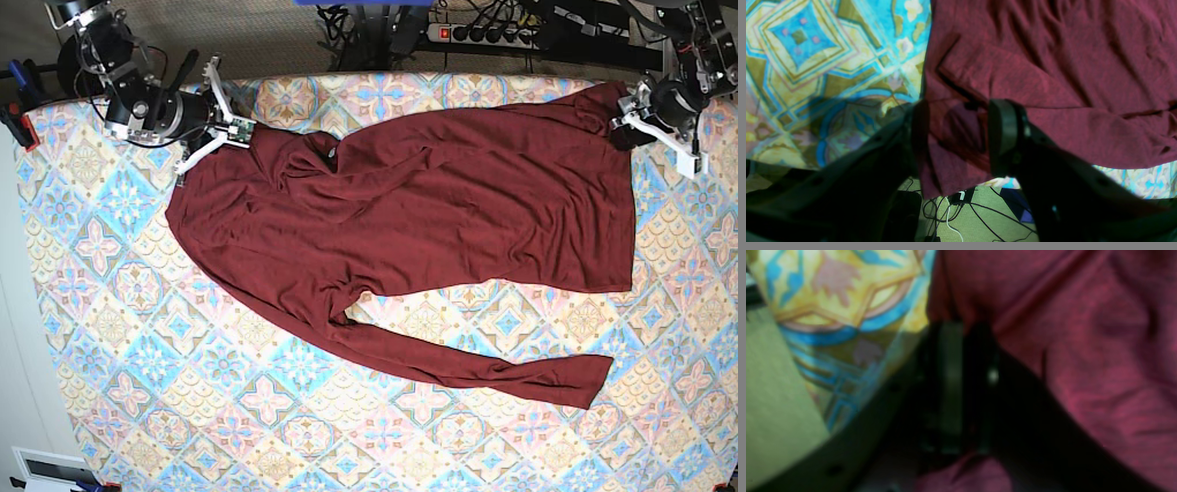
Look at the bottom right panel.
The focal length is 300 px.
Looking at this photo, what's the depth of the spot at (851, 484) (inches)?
approx. 2.1 in
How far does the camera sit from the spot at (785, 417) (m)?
approx. 0.844 m
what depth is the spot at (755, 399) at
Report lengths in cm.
approx. 81.4 cm
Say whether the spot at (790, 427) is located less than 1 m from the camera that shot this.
yes
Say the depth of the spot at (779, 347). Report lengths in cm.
approx. 77.4 cm
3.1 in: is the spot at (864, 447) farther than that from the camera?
no
